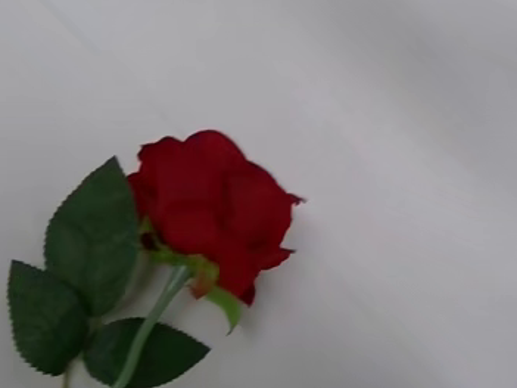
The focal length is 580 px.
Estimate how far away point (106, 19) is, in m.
0.374
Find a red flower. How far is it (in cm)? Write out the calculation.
Location: (208, 194)
Edge pixels: (143, 146), (281, 261)
Apparent size = √((281 - 143)² + (261 - 146)²) = 180 px
Physical size ≈ 8.7 cm
Depth = focal length × physical size / apparent size = 580 × 8.7 / 180 = 28.0 cm
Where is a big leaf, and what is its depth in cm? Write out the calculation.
Location: (96, 239)
Edge pixels: (62, 279), (135, 206)
Apparent size = √((135 - 62)² + (279 - 206)²) = 103 px
Physical size ≈ 4.7 cm
Depth = focal length × physical size / apparent size = 580 × 4.7 / 103 = 26.5 cm
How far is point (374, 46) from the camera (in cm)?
43.6
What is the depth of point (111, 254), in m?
0.265
